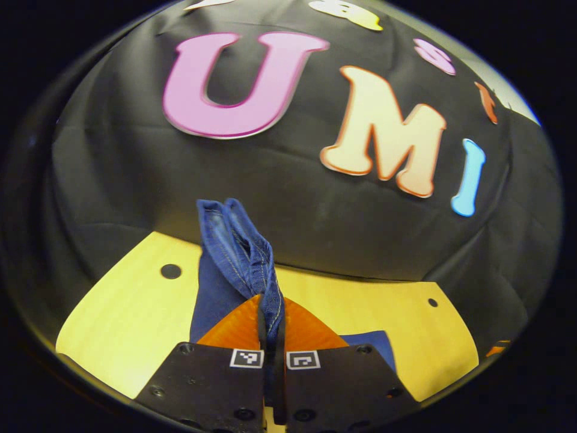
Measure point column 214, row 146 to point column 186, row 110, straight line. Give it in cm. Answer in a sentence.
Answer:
I'd say 10.5 cm.
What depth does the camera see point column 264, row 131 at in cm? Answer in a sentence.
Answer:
That's 30.7 cm.
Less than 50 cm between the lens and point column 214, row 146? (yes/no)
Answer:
yes
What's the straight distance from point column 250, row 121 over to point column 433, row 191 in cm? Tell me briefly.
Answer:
43.8 cm
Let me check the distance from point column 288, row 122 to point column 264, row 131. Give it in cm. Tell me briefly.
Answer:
4.6 cm or so.
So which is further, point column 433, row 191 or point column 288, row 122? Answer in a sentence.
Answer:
Point column 433, row 191 is more distant.
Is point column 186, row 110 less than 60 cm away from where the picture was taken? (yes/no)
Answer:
yes
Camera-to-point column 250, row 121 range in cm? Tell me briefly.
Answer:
29.5 cm, roughly.
